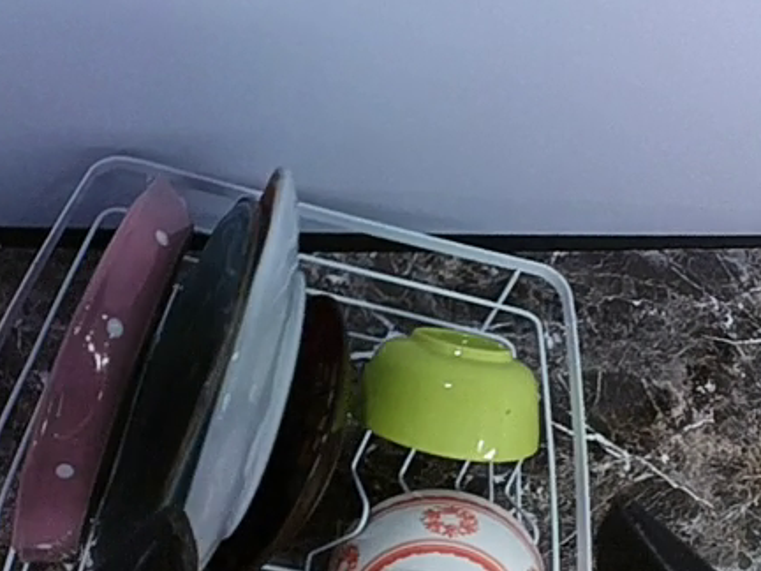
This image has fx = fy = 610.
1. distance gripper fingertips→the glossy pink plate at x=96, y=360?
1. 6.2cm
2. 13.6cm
2
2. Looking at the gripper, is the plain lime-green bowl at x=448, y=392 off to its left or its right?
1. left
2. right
2
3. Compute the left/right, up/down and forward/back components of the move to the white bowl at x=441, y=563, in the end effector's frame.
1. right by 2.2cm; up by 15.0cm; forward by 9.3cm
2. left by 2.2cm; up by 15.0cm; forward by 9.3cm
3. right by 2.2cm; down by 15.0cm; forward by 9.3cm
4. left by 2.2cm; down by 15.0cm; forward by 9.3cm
3
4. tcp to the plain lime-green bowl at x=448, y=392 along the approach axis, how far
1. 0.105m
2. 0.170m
2
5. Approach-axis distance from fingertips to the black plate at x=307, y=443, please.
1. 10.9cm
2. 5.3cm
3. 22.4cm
1
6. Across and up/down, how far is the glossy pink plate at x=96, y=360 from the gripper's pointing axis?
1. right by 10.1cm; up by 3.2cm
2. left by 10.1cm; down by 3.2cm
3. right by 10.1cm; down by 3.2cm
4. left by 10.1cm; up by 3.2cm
2
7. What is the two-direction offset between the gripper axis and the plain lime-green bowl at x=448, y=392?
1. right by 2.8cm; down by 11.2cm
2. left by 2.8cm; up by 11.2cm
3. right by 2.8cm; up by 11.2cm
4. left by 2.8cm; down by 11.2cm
1
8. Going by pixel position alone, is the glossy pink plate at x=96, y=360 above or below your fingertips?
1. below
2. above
2
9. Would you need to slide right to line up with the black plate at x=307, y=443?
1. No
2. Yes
1
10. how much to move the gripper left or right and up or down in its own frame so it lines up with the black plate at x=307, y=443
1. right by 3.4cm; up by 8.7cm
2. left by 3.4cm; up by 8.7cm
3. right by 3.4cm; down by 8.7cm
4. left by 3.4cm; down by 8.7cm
4
